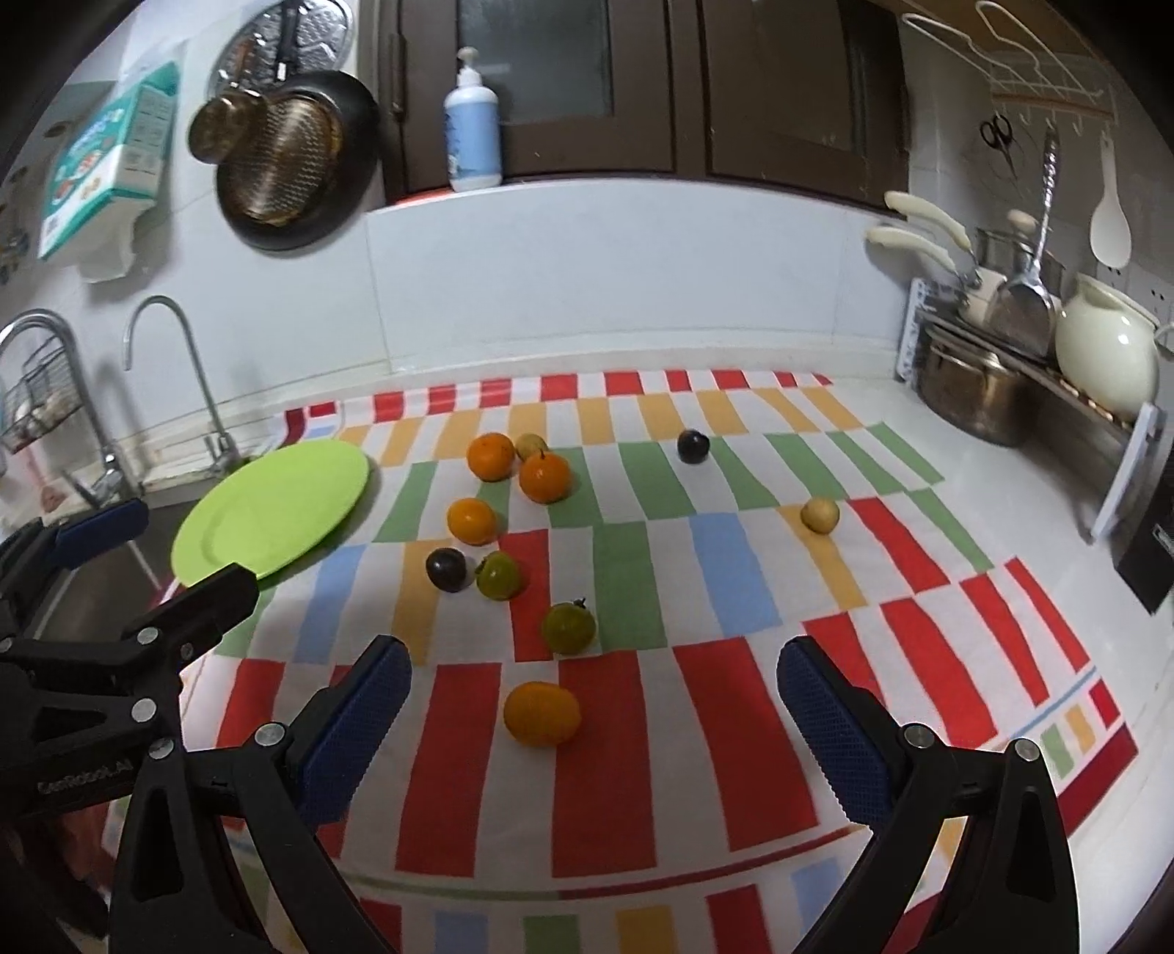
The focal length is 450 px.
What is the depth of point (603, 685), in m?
0.22
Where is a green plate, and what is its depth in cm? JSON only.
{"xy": [283, 501], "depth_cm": 35.6}
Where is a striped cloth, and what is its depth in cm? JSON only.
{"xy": [687, 823], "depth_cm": 15.8}
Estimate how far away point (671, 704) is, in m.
0.21
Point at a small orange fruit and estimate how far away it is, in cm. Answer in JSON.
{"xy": [470, 518], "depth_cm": 29.8}
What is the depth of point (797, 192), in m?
0.46
